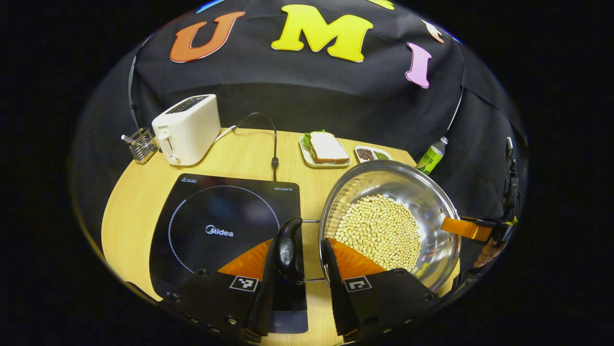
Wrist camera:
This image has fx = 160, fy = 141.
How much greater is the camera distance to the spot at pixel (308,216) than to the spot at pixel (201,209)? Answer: ~7.0 cm
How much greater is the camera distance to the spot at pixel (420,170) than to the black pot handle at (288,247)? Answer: ~26.7 cm
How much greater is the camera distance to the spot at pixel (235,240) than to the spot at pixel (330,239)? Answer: ~4.8 cm
